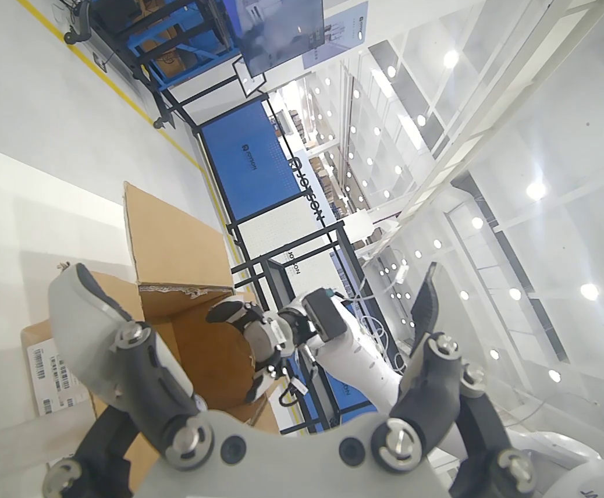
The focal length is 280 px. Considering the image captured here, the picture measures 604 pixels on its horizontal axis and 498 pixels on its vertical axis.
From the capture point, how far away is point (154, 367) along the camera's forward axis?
7.2 centimetres

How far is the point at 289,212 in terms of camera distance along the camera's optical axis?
345.7 centimetres

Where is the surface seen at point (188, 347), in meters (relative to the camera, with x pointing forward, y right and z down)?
(0.570, -0.239, 0.206)

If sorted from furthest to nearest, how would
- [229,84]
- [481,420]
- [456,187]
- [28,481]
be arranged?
1. [456,187]
2. [229,84]
3. [28,481]
4. [481,420]

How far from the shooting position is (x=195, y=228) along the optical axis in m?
0.472

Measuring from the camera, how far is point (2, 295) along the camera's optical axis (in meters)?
0.283

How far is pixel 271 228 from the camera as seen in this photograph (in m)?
3.466

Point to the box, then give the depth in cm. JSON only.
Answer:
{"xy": [171, 245], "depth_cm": 38.1}

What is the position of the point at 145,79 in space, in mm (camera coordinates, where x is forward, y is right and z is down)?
(2527, -1476, -1595)

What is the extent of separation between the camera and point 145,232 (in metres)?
0.327

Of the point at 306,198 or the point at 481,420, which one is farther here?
the point at 306,198

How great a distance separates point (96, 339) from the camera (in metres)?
0.075

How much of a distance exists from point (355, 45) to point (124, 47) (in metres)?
2.767

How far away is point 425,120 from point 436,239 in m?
2.466

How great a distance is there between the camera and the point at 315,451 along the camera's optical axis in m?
0.056

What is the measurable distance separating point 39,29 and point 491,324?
7.244 meters

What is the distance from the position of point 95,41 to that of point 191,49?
1022 mm
